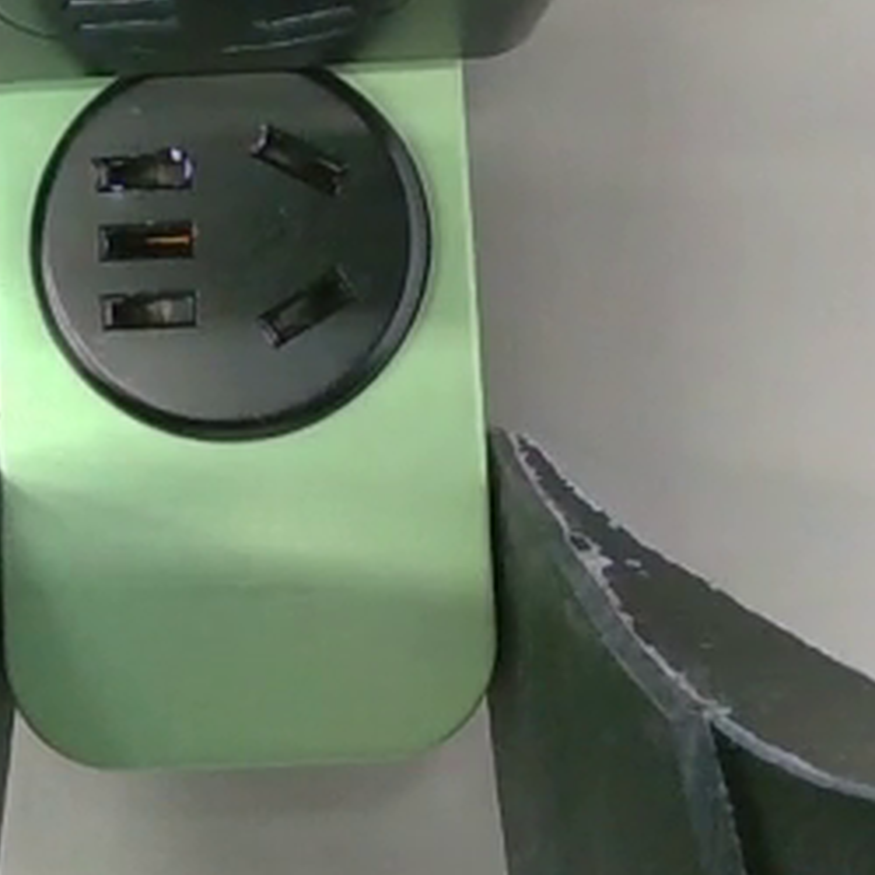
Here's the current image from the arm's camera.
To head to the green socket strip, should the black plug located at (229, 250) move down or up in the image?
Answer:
down
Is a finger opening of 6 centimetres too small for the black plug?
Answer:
No
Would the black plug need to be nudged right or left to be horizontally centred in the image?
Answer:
right
